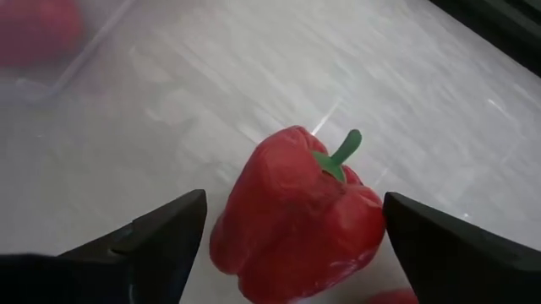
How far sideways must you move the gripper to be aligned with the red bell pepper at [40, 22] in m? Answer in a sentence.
I'd say 0.131m left.
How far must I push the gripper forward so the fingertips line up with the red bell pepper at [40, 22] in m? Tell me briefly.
About 0.061m, forward only.
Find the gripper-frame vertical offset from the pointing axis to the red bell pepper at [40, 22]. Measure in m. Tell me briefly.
Estimate: 0.070m up.
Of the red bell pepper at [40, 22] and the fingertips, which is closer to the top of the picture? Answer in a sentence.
The red bell pepper at [40, 22] is nearer the top of the picture than the fingertips.
